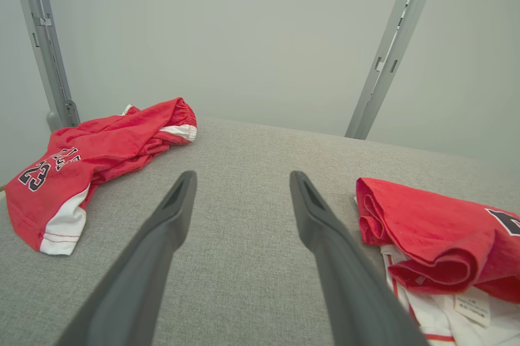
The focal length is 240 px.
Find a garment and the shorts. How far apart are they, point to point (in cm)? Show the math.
Garment: pixel (444, 230), depth ≈ 21.9 cm
Shorts: pixel (87, 154), depth ≈ 26.1 cm
Offset in the image plane ≈ 37.5 cm
Depth offset = 26.1 − 21.9 = 4.2 cm
Distance = √(offset in the image plane² + depth offset²) = √(37.5² + 4.2²) = 37.7 cm
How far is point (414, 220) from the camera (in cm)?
22.5
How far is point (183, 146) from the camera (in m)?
0.37
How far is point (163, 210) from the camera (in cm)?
8.1
